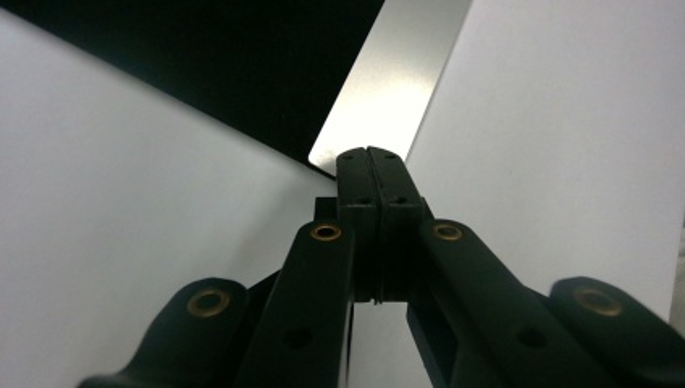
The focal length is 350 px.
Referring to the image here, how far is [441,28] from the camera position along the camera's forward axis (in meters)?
0.13

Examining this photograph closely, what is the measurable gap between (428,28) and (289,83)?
58 mm

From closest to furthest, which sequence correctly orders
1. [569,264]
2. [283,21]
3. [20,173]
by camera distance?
[20,173]
[283,21]
[569,264]

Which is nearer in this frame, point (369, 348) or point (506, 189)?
point (369, 348)

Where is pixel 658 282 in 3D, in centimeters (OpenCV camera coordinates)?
(13.0, 3.6, 14.3)

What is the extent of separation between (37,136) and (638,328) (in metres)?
0.13

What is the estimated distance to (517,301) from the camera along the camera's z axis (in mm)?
50

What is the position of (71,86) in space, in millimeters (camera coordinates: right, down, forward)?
(-73, -29, 94)

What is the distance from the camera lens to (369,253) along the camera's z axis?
2.84 inches

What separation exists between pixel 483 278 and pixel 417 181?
6.7 cm

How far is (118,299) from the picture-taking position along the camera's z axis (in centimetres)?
9.0

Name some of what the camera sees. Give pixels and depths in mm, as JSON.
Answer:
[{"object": "silver corner strip", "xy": [388, 81], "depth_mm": 121}]

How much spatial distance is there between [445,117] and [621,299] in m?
0.09

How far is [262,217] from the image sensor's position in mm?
103

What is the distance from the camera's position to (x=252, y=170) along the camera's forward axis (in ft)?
0.34

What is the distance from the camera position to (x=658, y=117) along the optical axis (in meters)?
0.16

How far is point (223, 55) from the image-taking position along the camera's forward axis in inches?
4.10

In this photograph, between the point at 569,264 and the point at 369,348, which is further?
the point at 569,264
